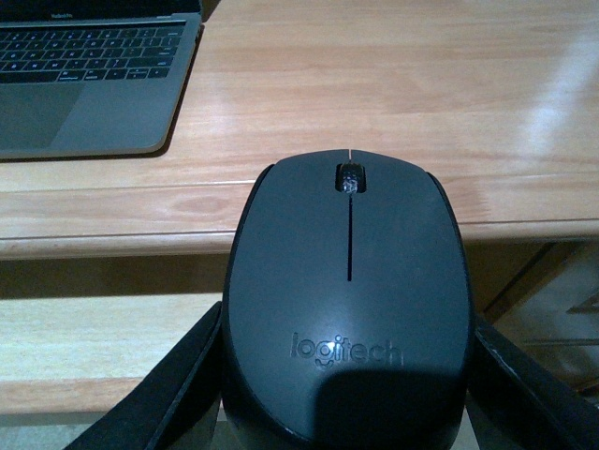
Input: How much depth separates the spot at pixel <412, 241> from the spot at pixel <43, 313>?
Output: 18.4cm
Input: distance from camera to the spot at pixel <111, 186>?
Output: 25.4cm
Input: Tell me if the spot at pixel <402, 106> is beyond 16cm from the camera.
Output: yes
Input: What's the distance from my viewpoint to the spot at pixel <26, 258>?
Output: 24.1cm
